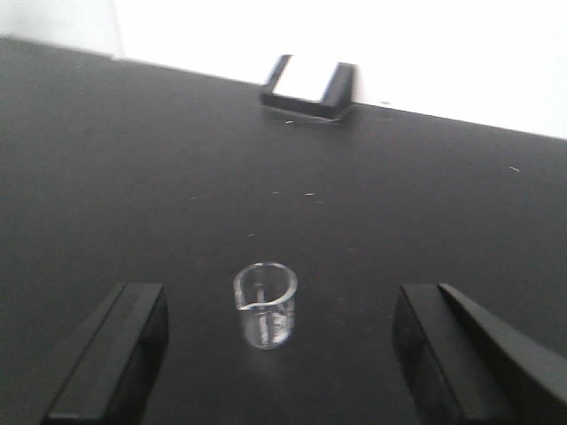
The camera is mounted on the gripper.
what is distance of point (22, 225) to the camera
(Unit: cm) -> 51.3 cm
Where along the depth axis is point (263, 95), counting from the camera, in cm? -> 78.7 cm
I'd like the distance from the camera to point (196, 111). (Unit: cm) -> 78.4 cm
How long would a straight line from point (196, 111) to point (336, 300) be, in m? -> 0.491 m
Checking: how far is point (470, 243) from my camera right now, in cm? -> 48.1 cm
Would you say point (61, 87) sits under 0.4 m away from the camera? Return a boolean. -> False
